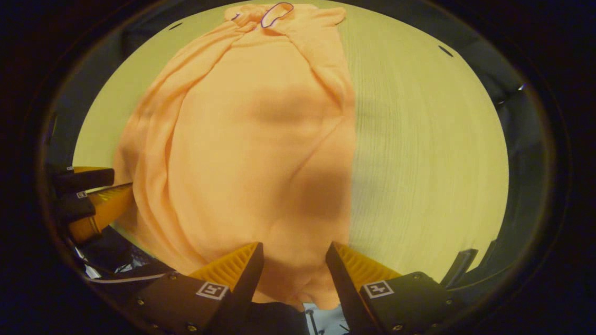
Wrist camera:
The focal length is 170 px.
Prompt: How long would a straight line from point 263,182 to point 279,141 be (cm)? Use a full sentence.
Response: Taking depth into account, point 263,182 and point 279,141 are 4.0 cm apart.

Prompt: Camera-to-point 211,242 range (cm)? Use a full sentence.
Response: In camera coordinates, point 211,242 has a depth of 12.5 cm.

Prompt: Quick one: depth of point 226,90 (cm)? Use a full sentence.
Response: The distance from the camera to point 226,90 comes out to 14.4 cm.

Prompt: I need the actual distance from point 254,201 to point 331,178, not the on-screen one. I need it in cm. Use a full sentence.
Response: Point 254,201 and point 331,178 sit about 6.6 cm from each other.

